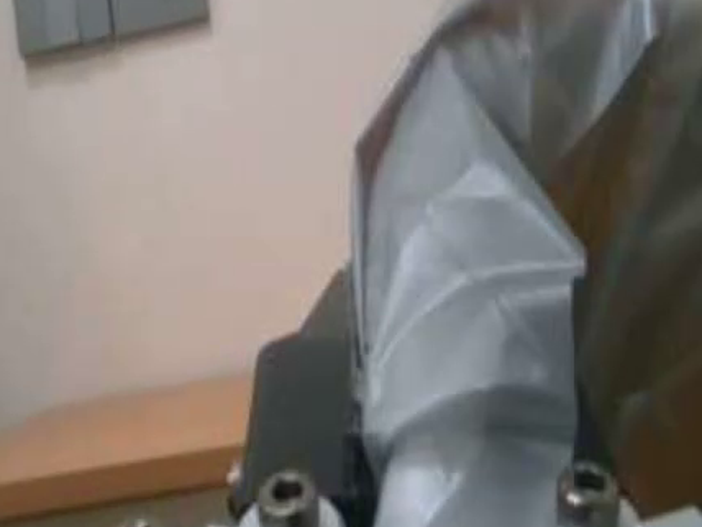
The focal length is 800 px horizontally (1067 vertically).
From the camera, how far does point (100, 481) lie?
0.354 m

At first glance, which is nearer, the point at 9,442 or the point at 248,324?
the point at 9,442

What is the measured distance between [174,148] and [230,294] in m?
0.106

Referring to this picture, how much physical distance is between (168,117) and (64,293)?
0.147 metres

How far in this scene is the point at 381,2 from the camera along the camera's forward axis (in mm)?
673

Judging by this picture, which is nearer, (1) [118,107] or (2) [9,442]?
(2) [9,442]

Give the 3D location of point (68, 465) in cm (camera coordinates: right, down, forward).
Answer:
(-13.0, 7.0, 36.6)

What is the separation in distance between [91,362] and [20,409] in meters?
0.072

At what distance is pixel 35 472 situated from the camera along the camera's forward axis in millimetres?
375

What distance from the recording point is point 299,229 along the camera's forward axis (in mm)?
681

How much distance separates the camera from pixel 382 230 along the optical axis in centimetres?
13.1

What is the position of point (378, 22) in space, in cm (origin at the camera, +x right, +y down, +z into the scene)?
(2.2, -15.1, 67.4)

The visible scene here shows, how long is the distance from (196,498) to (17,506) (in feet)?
0.271

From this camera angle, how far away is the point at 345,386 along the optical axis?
129mm

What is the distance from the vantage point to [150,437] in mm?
415

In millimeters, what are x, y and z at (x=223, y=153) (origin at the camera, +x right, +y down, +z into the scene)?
(-109, -70, 686)

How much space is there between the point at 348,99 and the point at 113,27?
21.2 cm

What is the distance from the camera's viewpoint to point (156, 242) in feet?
2.265

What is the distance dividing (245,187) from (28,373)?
22.7 centimetres

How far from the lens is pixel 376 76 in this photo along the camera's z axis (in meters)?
0.677
